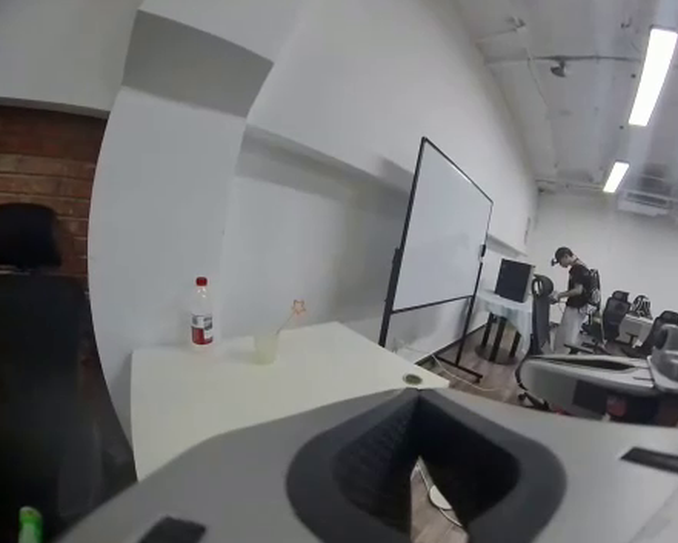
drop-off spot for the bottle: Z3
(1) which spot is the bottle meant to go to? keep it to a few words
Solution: spot Z3
(2) Is it the case that the whiteboard seen at x=440, y=248 is closer to the camera than the spot at x=212, y=351?
Solution: no
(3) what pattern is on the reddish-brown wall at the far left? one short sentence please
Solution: it has rows of bricks with lines between them.
(4) Quick one: depth of the spot at x=606, y=245 (centimetres)? Reply in plain English.
Solution: Approximately 254.5 cm.
(5) What's the depth to the cup seen at x=266, y=343 (centimetres)? Reply in plain English.
Solution: 64.2 cm.
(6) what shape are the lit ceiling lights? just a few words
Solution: long, thin rectangles
(7) I want to know how far the spot at x=566, y=193 is from the camera. Give it in centimetres. Reply in plain English.
Solution: The camera is 314.0 cm from the spot at x=566, y=193.
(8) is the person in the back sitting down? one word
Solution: no
